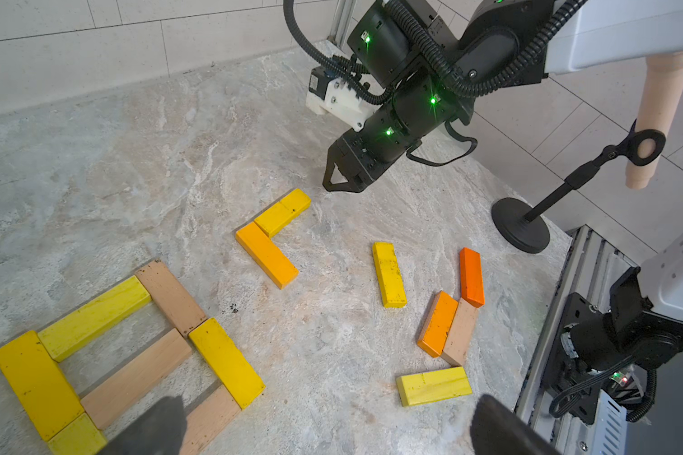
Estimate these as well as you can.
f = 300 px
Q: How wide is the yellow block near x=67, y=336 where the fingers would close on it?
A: 32 millimeters.
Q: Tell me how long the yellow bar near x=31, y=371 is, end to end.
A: 87 millimeters.
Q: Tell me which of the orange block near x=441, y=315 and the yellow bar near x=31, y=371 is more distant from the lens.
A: The orange block.
